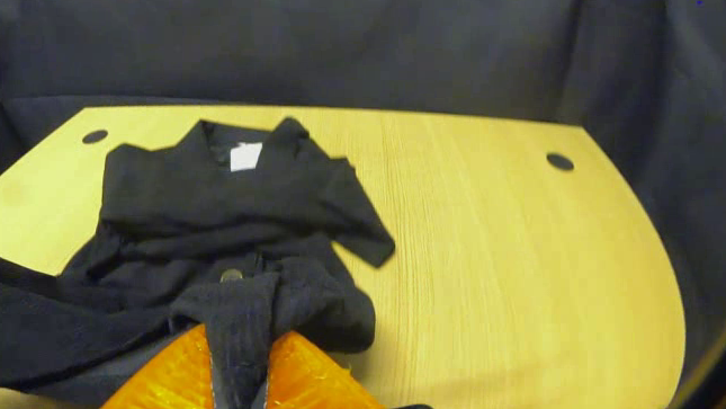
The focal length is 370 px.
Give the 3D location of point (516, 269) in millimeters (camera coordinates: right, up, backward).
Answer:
(176, -78, -383)

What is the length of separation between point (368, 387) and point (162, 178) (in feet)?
1.052

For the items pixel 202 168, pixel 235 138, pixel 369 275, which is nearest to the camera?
pixel 369 275

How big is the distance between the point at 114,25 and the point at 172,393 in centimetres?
92.2

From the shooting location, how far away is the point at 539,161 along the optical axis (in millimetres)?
573

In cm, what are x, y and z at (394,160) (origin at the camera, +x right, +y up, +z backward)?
(4.8, 7.1, -54.2)

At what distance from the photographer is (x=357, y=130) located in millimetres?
612

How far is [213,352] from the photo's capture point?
0.352ft

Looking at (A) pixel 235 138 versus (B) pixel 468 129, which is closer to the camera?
(A) pixel 235 138

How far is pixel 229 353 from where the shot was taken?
107 millimetres

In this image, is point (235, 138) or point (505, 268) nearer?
point (505, 268)

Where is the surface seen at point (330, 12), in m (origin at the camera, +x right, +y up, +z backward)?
(-0.033, 0.411, -0.631)

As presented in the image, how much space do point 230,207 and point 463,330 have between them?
0.840 ft

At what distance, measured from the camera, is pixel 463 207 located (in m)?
0.462

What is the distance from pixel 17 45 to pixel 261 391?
1.235m

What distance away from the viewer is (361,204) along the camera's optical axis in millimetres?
382

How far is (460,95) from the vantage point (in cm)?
71.3

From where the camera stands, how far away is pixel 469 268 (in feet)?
1.253

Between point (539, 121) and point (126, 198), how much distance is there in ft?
2.565

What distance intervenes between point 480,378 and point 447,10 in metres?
0.657

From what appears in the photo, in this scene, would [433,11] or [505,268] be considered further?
[433,11]

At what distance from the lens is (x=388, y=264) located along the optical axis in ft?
1.242

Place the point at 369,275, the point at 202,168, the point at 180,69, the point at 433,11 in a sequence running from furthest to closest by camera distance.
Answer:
the point at 180,69, the point at 433,11, the point at 202,168, the point at 369,275
